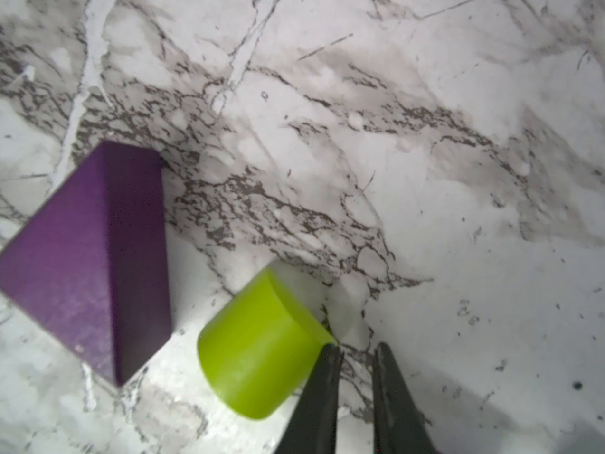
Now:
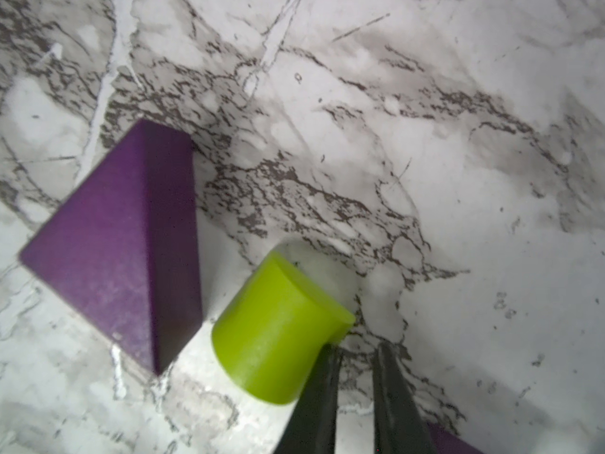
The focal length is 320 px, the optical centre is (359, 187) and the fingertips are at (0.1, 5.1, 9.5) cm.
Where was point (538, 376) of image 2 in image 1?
[501, 381]
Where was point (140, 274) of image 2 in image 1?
[102, 288]
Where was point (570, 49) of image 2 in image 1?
[527, 65]
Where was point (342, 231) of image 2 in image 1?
[308, 243]
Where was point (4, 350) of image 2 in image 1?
out of view
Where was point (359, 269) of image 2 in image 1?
[325, 279]
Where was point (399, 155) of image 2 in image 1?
[363, 168]
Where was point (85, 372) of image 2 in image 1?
[56, 385]
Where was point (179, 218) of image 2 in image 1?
[147, 232]
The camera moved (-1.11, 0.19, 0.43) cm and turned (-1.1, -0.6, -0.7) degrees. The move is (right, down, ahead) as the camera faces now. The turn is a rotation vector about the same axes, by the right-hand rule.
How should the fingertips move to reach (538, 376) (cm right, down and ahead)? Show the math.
In image 1: (501, 381)
Lens distortion: small
With the camera's turn undone = (501, 381) rotated by (1.1, 0.6, 0.7) degrees = (501, 375)
Disparity in x = 501 - 538 = -37 px
Pixels from centre = 501 - 359 = 142 px
Depth = (focal length · move right - pixels from centre · move ahead) / disparity = (320 · (-1.11) - 142 · 0.43) / (-37) = (-355.2 - 61.06) / (-37) = -416.26 / (-37) = 11.3 cm
Right of the camera ≈ 6.4 cm
Down from the camera ≈ 6.3 cm
From the fingertips = (right, down, depth) - fingertips = (6.4, 6.3, 11.3) - (0.1, 5.1, 9.5) = (6.3, 1.2, 1.8) cm
Between the fingers? no
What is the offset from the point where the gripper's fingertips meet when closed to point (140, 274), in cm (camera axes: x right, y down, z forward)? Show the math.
In image 1: (102, 288)
Lens distortion: small
With the camera's turn undone = (102, 288) rotated by (1.1, 0.6, 0.7) degrees = (108, 277)
Disparity in x = 108 - 140 = -32 px
Pixels from centre = 108 - 359 = -251 px
Depth = (focal length · move right - pixels from centre · move ahead) / disparity = (320 · (-1.11) - (-251) · 0.43) / (-32) = (-355.2 - (-107.93)) / (-32) = -247.27 / (-32) = 7.7 cm
Right of the camera = (x - centre x) · depth / focal length = (140 - 359) · 7.7 / 320 = -5.3 cm
Down from the camera = (y - centre y) · depth / focal length = (274 - 187) · 7.7 / 320 = 2.1 cm
From the fingertips = (right, down, depth) - fingertips = (-5.3, 2.1, 7.7) - (0.1, 5.1, 9.5) = (-5.4, -3.0, -1.8) cm
Between the fingers? no
